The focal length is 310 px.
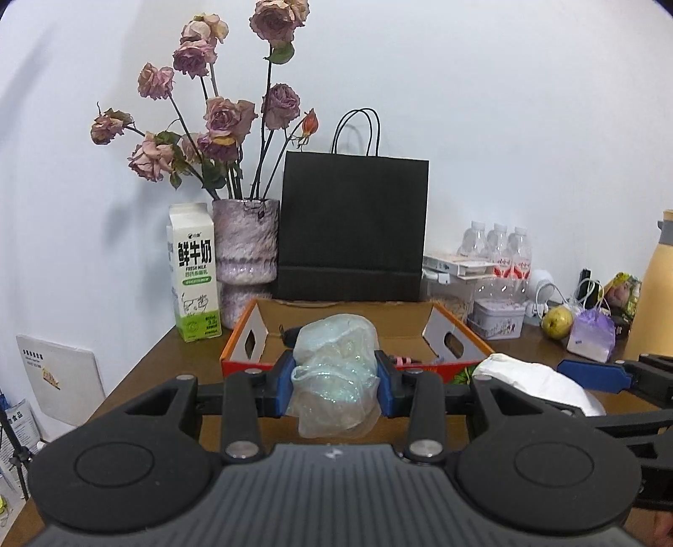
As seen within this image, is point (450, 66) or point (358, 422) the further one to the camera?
point (450, 66)

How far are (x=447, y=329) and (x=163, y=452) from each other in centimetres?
48.6

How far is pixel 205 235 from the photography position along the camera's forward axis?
1.565ft

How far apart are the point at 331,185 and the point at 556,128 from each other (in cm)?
63.4

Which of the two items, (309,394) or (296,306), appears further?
(296,306)

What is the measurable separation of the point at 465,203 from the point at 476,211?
0.108 ft

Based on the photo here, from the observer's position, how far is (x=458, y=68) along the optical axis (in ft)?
1.830

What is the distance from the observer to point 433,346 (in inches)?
20.38

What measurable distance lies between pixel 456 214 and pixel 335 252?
0.991 feet

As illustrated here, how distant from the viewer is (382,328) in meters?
0.553

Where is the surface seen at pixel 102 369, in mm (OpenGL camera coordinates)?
(-653, -250, -680)

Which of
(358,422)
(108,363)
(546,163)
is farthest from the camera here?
(108,363)

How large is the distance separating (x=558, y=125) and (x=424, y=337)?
2.174ft

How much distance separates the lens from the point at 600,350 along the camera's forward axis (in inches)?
17.00

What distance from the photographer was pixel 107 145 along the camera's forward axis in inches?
21.59

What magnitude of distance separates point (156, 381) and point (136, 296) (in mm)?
370

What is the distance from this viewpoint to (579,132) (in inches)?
23.52

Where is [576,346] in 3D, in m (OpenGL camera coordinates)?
(0.474, -0.128, -0.473)

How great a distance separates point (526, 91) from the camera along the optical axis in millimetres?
571

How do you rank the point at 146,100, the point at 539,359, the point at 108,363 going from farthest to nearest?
the point at 108,363, the point at 146,100, the point at 539,359

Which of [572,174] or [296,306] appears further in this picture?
[572,174]

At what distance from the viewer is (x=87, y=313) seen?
63.9cm

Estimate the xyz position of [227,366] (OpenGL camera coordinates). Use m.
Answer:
(-0.113, -0.090, -0.310)
